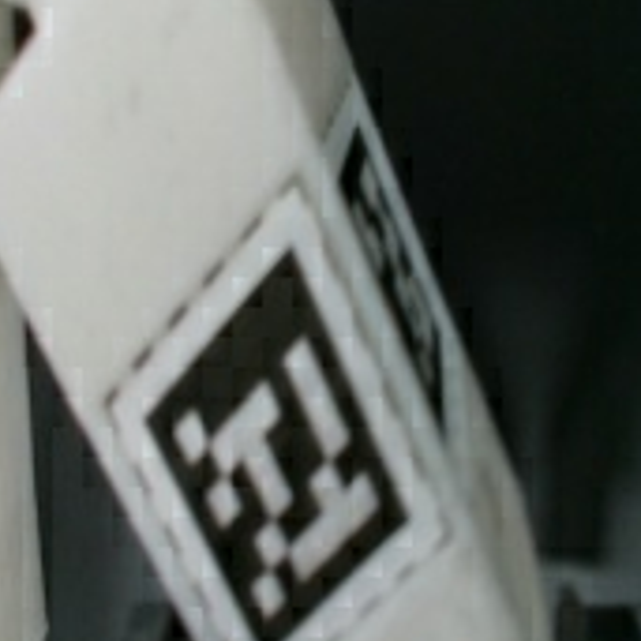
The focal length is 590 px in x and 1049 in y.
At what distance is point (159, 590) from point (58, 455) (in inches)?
0.80

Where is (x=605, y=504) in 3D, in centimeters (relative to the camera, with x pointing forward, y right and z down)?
(8.6, 4.2, 1.5)

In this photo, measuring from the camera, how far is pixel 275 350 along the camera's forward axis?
0.195ft

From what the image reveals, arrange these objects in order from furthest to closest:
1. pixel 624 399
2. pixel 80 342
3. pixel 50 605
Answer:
pixel 50 605, pixel 624 399, pixel 80 342

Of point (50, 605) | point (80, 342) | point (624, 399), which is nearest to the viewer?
point (80, 342)

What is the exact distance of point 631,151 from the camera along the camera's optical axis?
0.247ft

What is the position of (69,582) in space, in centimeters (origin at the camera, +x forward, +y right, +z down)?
(10.4, -4.2, 2.5)

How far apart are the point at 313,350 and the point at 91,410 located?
23 mm

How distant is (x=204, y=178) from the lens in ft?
0.176

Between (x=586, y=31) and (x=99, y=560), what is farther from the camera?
(x=99, y=560)

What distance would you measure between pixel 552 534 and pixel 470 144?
0.036 m

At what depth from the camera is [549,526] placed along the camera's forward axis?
8.8 centimetres

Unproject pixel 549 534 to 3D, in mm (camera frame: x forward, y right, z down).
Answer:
(88, 35, 18)

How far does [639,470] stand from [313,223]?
57 mm

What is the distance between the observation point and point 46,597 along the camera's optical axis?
4.13 inches

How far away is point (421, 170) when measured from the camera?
8.0cm

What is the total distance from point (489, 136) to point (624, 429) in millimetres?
31

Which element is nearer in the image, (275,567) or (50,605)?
(275,567)

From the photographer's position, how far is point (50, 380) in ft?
0.316

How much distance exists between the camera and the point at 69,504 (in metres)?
0.100

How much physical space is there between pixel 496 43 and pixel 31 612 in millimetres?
88

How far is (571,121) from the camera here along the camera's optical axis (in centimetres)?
7.6

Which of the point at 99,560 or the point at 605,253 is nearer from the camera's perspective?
the point at 605,253
